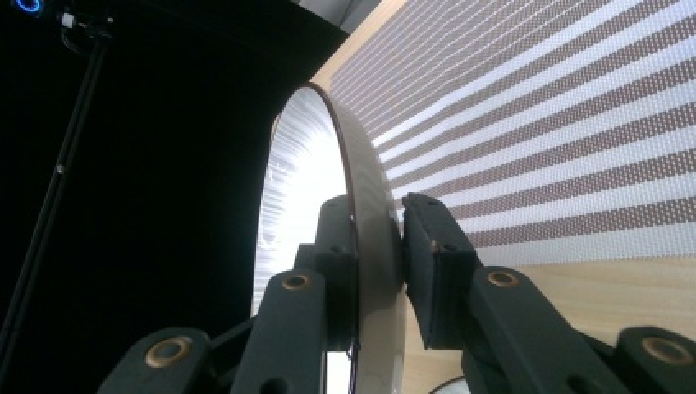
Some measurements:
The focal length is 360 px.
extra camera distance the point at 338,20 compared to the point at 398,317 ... 206 cm.
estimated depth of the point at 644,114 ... 19 cm.
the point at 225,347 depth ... 6 cm.
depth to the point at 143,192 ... 126 cm.
